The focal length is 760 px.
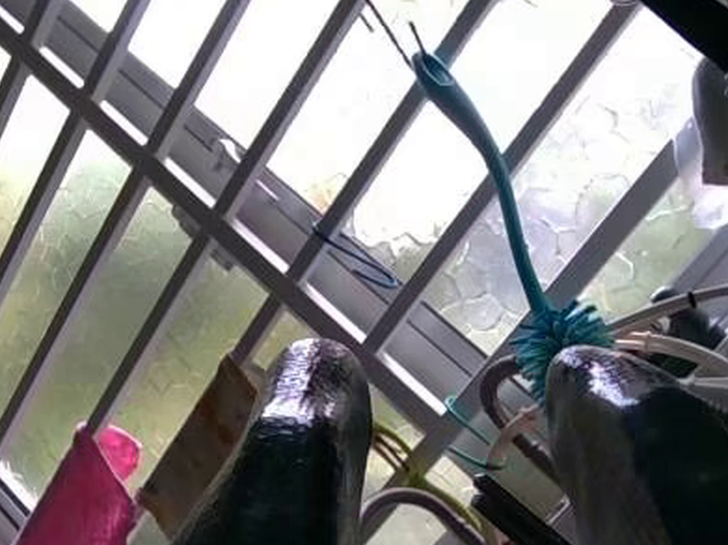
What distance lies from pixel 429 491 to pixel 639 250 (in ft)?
0.916

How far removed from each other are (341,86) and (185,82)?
6.45 inches

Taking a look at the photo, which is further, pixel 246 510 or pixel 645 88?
pixel 645 88

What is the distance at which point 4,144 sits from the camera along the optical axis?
38.55 inches

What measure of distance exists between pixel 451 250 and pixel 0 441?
2.129 ft

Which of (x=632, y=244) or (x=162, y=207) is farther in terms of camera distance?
(x=162, y=207)

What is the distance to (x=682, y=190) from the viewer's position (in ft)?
1.986

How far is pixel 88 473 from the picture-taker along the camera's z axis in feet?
2.846

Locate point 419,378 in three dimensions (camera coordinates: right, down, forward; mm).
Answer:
(55, 103, 719)

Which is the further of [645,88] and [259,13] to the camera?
[259,13]

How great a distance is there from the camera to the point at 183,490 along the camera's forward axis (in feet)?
2.623

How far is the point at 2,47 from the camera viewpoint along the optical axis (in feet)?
3.022

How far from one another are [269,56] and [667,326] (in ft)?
1.570

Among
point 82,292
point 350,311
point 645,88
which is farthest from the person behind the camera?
point 82,292

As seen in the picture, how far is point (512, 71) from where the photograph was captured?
2.191 ft

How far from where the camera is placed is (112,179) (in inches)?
34.94

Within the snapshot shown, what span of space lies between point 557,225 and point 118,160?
0.506 meters

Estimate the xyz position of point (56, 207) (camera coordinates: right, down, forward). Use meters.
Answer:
(-0.378, -0.079, 0.941)

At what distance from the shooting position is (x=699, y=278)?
602 millimetres

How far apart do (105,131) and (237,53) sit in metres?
0.173

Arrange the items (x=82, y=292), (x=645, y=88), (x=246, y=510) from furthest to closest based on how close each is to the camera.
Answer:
(x=82, y=292) → (x=645, y=88) → (x=246, y=510)

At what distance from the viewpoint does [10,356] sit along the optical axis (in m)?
1.019

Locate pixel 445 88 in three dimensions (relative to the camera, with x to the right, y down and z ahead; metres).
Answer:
(0.067, -0.149, 0.613)
